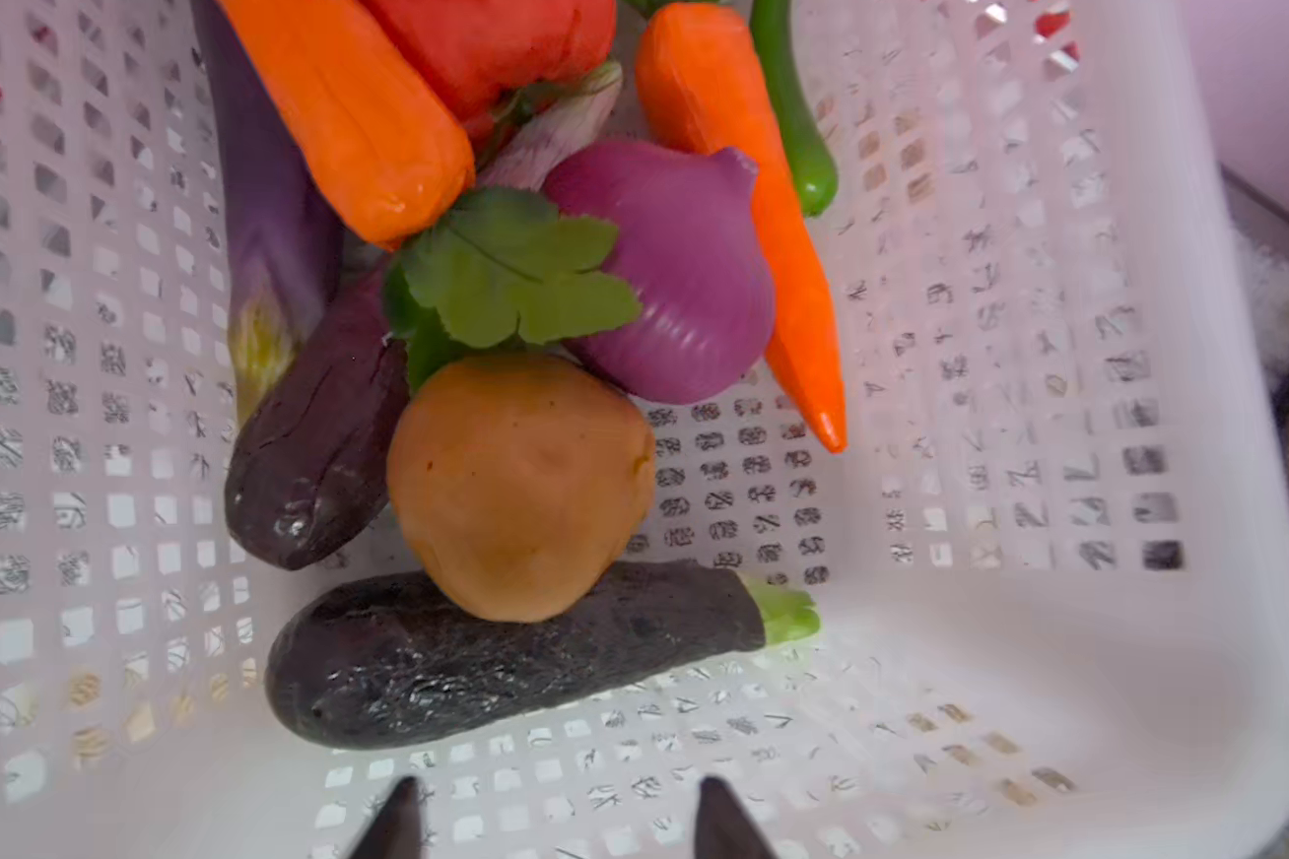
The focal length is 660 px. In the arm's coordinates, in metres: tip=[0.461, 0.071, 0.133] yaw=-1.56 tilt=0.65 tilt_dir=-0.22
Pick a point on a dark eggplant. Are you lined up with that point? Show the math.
Dark eggplant: at (389, 669)
Spot straight below the gripper: (503, 700)
Offset right in the image ≈ -0.028 m
Offset up in the image ≈ 0.008 m
Image right, in the arm's axes = (cos(yaw), sin(yaw)) = (cos(-1.56), sin(-1.56)) = (0.011, -1.000)
Image up, in the arm's axes = (-sin(yaw), cos(yaw)) = (1.000, 0.011)
Move = offset right × image right + offset up × image up = -0.028 × (0.011, -1.000) + 0.008 × (1.000, 0.011) = (0.008, 0.028) m
New position = tip + move = (0.461, 0.071) + (0.008, 0.028) = (0.469, 0.099) m
Distance to move = √(0.008² + 0.028²) = 0.029 m
Lined up (within 0.02 m)? 0.029 ≥ 0.02, so no
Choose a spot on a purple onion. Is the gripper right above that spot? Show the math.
Purple onion: at (672, 201)
Spot straight below the gripper: (503, 700)
Offset right in the image ≈ 0.037 m
Offset up in the image ≈ 0.113 m
Image right, in the arm's axes = (cos(yaw), sin(yaw)) = (cos(-1.56), sin(-1.56)) = (0.011, -1.000)
Image up, in the arm's axes = (-sin(yaw), cos(yaw)) = (1.000, 0.011)
Move = offset right × image right + offset up × image up = 0.037 × (0.011, -1.000) + 0.113 × (1.000, 0.011) = (0.113, -0.036) m
New position = tip + move = (0.461, 0.071) + (0.113, -0.036) = (0.574, 0.035) m
Distance to move = √(0.113² + (-0.036)²) = 0.119 m
Lined up (within 0.02 m)? 0.119 ≥ 0.02, so no
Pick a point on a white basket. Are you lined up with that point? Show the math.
White basket: at (1034, 743)
Spot straight below the gripper: (503, 700)
Offset right in the image ≈ 0.119 m
Offset up in the image ≈ -0.007 m
Image right, in the arm's axes = (cos(yaw), sin(yaw)) = (cos(-1.56), sin(-1.56)) = (0.011, -1.000)
Image up, in the arm's axes = (-sin(yaw), cos(yaw)) = (1.000, 0.011)
Move = offset right × image right + offset up × image up = 0.119 × (0.011, -1.000) + (-0.007) × (1.000, 0.011) = (-0.006, -0.119) m
New position = tip + move = (0.461, 0.071) + (-0.006, -0.119) = (0.455, -0.048) m
Distance to move = √((-0.006)² + (-0.119)²) = 0.119 m
Lined up (within 0.02 m)? 0.119 ≥ 0.02, so no
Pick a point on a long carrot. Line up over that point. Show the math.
Long carrot: at (370, 123)
Spot straight below the gripper: (503, 700)
Offset right in the image ≈ -0.035 m
Offset up in the image ≈ 0.125 m
Image right, in the arm's axes = (cos(yaw), sin(yaw)) = (cos(-1.56), sin(-1.56)) = (0.011, -1.000)
Image up, in the arm's axes = (-sin(yaw), cos(yaw)) = (1.000, 0.011)
Move = offset right × image right + offset up × image up = -0.035 × (0.011, -1.000) + 0.125 × (1.000, 0.011) = (0.125, 0.036) m
New position = tip + move = (0.461, 0.071) + (0.125, 0.036) = (0.586, 0.107) m
Distance to move = √(0.125² + 0.036²) = 0.130 m
Already lined up (within 0.02 m)? 0.130 ≥ 0.02, so no
